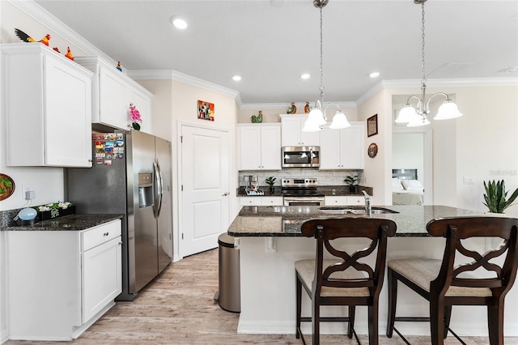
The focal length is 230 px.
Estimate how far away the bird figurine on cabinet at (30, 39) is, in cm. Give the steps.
Endpoints: (14, 33), (50, 39)
True size: about 28.2 cm
Apparent size = sqrt((50 - 14)^2 + (39 - 33)^2) = 36 px
Distance = focal length * true size / apparent size = 230 * 28.2 / 36 = 180.2 cm
